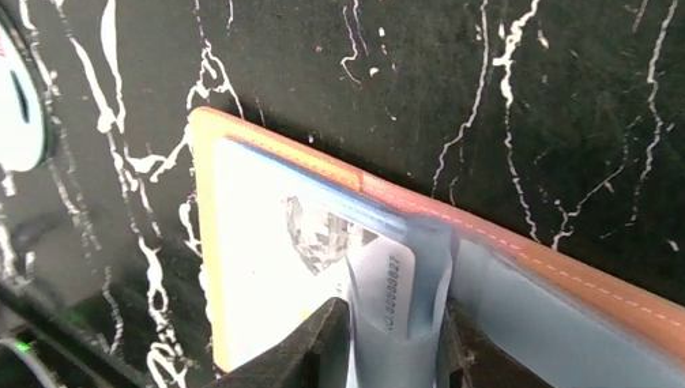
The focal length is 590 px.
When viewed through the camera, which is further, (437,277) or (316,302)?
(316,302)

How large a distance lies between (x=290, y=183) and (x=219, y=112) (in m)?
0.036

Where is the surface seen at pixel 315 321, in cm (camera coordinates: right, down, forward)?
(-0.5, 2.7, 12.3)

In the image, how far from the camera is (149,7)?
18.0 cm

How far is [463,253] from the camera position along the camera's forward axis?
13.2 cm

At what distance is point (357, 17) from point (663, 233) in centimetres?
7.9

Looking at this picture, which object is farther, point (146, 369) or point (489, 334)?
point (146, 369)

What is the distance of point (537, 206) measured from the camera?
0.122 m

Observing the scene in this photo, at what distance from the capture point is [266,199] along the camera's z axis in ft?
0.543

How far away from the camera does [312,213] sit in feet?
0.504

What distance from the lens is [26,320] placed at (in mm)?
361

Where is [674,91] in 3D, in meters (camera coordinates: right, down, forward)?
(0.057, -0.018, 0.097)

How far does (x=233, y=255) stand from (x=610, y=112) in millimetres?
123

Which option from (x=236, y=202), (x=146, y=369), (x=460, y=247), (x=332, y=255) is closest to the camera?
(x=460, y=247)

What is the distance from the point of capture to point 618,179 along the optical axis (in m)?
0.109

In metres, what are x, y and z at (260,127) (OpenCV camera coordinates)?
(-0.022, -0.018, 0.169)

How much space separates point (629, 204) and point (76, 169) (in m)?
0.213

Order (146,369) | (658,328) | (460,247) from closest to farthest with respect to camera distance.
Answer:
(658,328), (460,247), (146,369)

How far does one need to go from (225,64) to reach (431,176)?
0.223 ft

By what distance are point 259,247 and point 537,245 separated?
3.34 inches

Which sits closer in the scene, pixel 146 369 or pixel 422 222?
pixel 422 222

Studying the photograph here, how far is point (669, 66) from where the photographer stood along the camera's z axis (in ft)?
0.315

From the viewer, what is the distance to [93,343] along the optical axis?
32.2 cm
